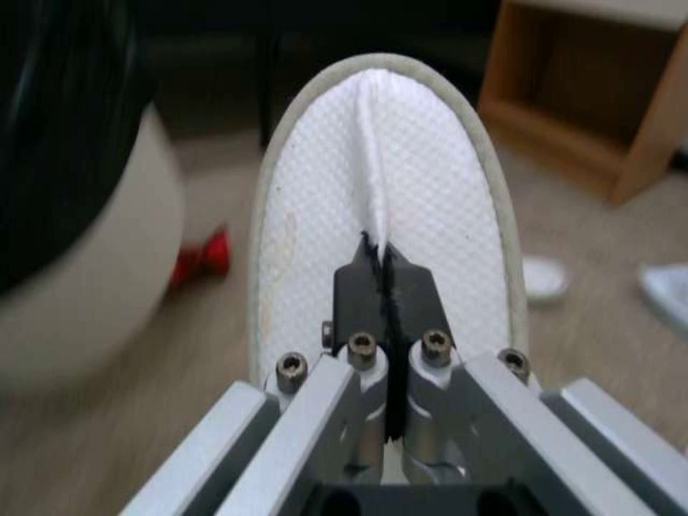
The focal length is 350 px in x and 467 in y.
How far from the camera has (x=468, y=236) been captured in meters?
0.140

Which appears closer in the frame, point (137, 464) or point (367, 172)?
point (367, 172)

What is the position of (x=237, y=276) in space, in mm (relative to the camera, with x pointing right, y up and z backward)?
(-157, -19, -505)

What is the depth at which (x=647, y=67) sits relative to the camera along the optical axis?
2.939 feet

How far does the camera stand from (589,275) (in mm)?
590

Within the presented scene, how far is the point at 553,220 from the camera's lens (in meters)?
0.715

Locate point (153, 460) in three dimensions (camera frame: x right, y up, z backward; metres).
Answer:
(-0.178, -0.140, -0.320)

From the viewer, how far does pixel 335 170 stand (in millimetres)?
144

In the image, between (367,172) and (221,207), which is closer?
(367,172)

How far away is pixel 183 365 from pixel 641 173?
3.271 feet

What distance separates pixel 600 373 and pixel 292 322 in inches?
18.24

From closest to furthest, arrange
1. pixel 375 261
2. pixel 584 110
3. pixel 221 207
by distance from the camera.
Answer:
pixel 375 261
pixel 221 207
pixel 584 110

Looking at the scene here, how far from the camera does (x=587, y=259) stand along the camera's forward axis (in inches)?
24.60

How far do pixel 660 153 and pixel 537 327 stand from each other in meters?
0.654

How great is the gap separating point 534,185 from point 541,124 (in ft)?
0.488

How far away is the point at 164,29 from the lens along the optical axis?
582mm

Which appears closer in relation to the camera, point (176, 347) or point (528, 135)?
point (176, 347)

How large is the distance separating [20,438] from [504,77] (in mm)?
1130

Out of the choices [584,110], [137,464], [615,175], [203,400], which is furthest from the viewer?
[584,110]

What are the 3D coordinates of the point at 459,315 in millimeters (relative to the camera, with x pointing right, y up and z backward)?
(45, -17, -138)

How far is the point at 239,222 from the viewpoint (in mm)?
600

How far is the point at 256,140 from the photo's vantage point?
33.49 inches

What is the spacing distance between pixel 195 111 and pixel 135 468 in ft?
2.619
